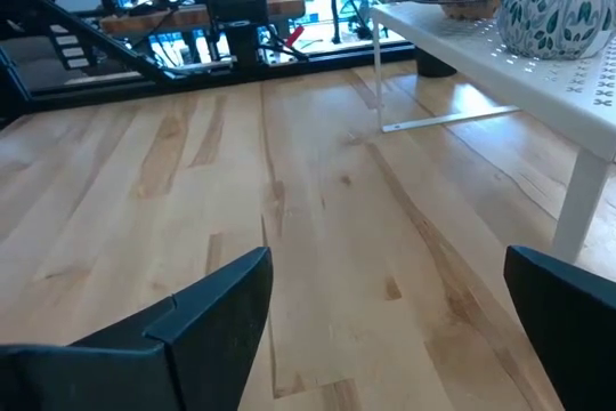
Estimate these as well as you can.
**Question:** What left-right shift would put the TCP in line with the patterned vase at (551, 29) (cm)? Digits only. Use signs: + is left.
**Answer:** -8.2

**Question:** How far forward, along the gripper's axis, is the patterned vase at (551, 29) from the tips of the jaws (cm)? Digits only.
**Answer:** 10.4

**Question:** Vertical offset of the patterned vase at (551, 29) w.r.t. gripper axis, tool frame. [cm] Digits only. Use signs: + is up.
**Answer:** 7.3

